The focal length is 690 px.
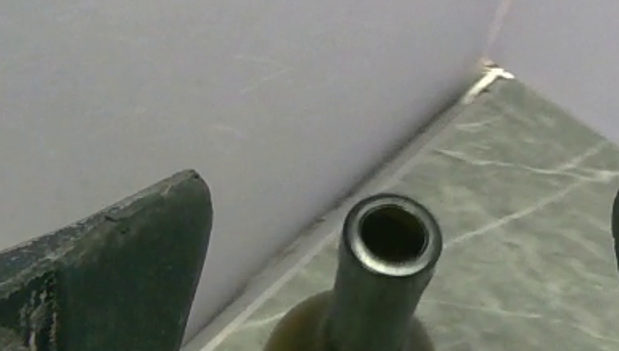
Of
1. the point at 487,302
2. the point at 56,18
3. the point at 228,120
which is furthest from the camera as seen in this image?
the point at 487,302

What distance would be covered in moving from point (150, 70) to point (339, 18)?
0.449ft

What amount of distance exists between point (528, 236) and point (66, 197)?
37.2 cm

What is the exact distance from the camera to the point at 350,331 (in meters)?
0.242

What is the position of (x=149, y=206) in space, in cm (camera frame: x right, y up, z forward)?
(-2.6, -0.5, 12.5)

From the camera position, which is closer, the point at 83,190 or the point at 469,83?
the point at 83,190

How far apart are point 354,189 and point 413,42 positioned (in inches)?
5.68

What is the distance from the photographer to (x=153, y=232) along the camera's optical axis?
127mm

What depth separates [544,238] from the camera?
21.96 inches

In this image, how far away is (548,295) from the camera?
52.5 cm

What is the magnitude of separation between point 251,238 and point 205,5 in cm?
22.6

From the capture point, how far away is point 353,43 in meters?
0.439

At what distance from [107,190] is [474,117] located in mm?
391

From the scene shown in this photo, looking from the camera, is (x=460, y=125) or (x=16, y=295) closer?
(x=16, y=295)

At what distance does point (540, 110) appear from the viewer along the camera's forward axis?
2.126ft

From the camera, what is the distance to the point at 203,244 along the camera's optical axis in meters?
0.154

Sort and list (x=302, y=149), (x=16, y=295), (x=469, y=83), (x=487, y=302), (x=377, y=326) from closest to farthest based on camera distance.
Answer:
1. (x=16, y=295)
2. (x=377, y=326)
3. (x=302, y=149)
4. (x=487, y=302)
5. (x=469, y=83)

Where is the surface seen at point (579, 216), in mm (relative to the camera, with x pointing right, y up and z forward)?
(234, -37, 574)

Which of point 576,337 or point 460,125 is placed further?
point 460,125

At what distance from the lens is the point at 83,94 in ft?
0.938

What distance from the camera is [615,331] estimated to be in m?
0.509

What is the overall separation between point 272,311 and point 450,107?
0.964 ft

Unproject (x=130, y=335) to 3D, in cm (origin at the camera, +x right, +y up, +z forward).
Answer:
(-2.8, -2.5, 12.0)
